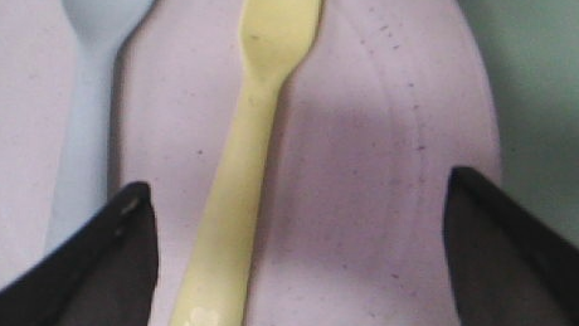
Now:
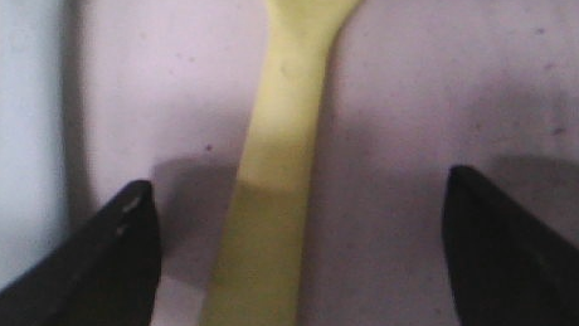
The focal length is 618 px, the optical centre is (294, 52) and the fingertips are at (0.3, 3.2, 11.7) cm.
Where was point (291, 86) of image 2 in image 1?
[254, 112]
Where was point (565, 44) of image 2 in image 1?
[424, 93]
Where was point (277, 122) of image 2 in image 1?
[244, 135]
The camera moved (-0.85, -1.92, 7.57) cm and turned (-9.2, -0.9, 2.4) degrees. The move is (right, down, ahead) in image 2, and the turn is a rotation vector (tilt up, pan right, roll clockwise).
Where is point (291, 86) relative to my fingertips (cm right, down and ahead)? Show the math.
Same point in image 1: (254, 112)
Lens distortion: small
With the camera's turn undone = (254, 112) rotated by (9.2, 0.9, -2.4) degrees = (264, 14)
Shift in y = 14 - 86 = -72 px
Pixels from centre = 14 - 52 = -38 px
Depth = (focal length * move down - pixels from centre * move ahead) / shift = (618 * (-1.92) - (-38) * 7.57) / (-72) = (-1186.56 - (-287.66)) / (-72) = -898.9 / (-72) = 12.5 cm
Right of the camera = (x - centre x) * depth / focal length = (291 - 294) * 12.5 / 618 = -0.1 cm
Down from the camera = (y - centre y) * depth / focal length = (86 - 52) * 12.5 / 618 = 0.7 cm
From the fingertips = (right, down, depth) - fingertips = (-0.1, 0.7, 12.5) - (0.3, 3.2, 11.7) = (-0.4, -2.5, 0.8) cm
Would closing now pinch that exact spot? no
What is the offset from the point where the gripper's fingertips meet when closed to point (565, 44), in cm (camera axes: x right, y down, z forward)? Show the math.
Same point in image 1: (424, 93)
Lens distortion: small
With the camera's turn undone = (424, 93) rotated by (9.2, 0.9, -2.4) degrees = (434, -12)
Shift in x = 434 - 565 = -131 px
Pixels from centre = 434 - 294 = 140 px
Depth = (focal length * move right - pixels from centre * move ahead) / shift = (618 * (-0.85) - 140 * 7.57) / (-131) = (-525.3 - 1059.8) / (-131) = -1585.1 / (-131) = 12.1 cm
Right of the camera = (x - centre x) * depth / focal length = (565 - 294) * 12.1 / 618 = 5.3 cm
Down from the camera = (y - centre y) * depth / focal length = (44 - 52) * 12.1 / 618 = -0.2 cm
From the fingertips = (right, down, depth) - fingertips = (5.3, -0.2, 12.1) - (0.3, 3.2, 11.7) = (5.0, -3.4, 0.4) cm
Would closing now pinch that exact spot? no
